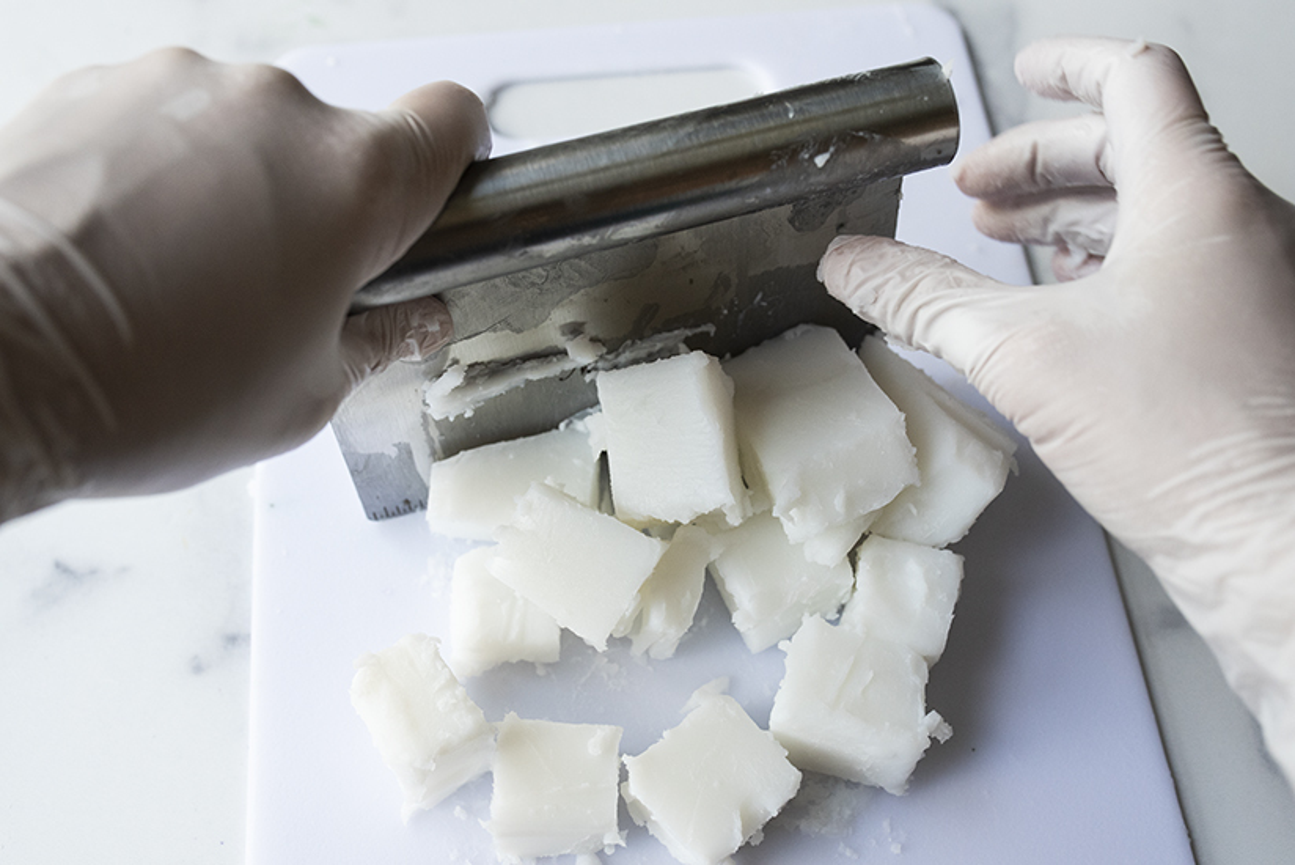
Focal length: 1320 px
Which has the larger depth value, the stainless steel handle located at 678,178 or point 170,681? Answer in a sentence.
For the stainless steel handle located at 678,178 versus point 170,681, the deeper object is point 170,681.
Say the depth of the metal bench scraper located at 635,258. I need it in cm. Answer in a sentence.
In this image, the depth of the metal bench scraper located at 635,258 is roughly 30.5 cm.
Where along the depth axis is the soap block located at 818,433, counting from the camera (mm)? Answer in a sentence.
The estimated depth of the soap block located at 818,433 from the camera is 319 mm.
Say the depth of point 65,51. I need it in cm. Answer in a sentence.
Measured from the camera, point 65,51 is 43.8 cm away.
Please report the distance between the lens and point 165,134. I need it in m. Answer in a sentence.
From where the picture was taken, point 165,134 is about 0.255 m away.
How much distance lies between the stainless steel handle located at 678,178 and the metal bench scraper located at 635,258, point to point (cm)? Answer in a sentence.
Measured in 3D, the distance from the stainless steel handle located at 678,178 to the metal bench scraper located at 635,258 is 2.6 cm.
